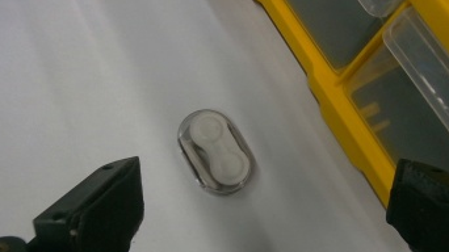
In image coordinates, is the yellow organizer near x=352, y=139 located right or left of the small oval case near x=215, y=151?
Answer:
right
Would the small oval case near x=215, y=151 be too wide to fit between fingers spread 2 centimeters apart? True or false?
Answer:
true
